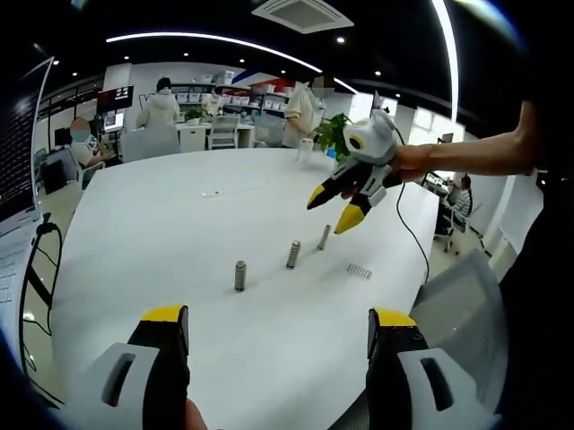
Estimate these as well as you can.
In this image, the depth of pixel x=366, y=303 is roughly 11.6 in.
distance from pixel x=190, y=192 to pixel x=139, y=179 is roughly 11.0 in
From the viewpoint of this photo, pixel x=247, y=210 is 19.5 in away.
